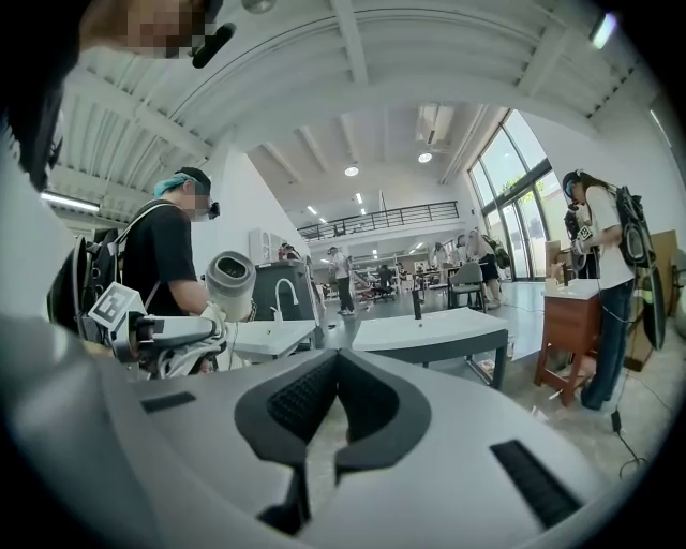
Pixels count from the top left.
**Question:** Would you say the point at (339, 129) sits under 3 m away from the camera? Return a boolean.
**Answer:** False

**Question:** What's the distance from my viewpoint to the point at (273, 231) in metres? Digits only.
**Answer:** 3.41

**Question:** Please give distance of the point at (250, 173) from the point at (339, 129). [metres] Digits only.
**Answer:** 3.93

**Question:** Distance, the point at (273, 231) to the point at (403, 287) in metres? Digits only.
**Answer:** 5.18

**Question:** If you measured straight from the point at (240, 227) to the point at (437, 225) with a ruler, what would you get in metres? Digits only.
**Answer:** 6.50

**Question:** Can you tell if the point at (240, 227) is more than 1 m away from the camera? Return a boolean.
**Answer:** True

